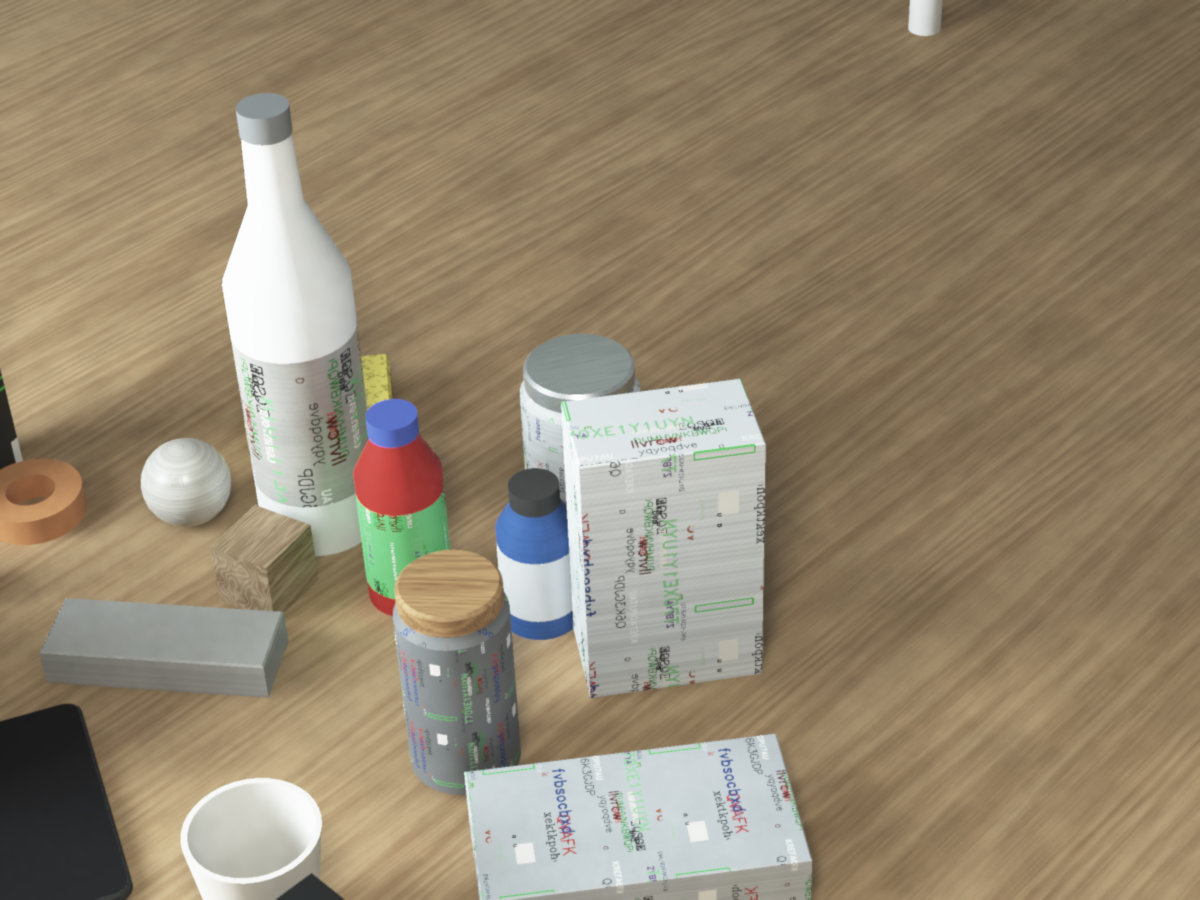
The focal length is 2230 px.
Input: Estimate the camera's range to the jar at column 456, row 668. Give it in m. Answer in JSON.
Output: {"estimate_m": 1.17}
Input: Tell me the distance from the camera to point column 714, row 789. Give it in m. Answer in JSON.
Output: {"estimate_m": 1.19}
Input: depth from camera for the block at column 264, row 561
Give it in m. Answer in JSON.
Output: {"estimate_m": 1.34}
Input: Could you figure out which of the box at column 665, row 536 and point column 87, row 151 is farther away? Answer in JSON.
Output: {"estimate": "point column 87, row 151"}
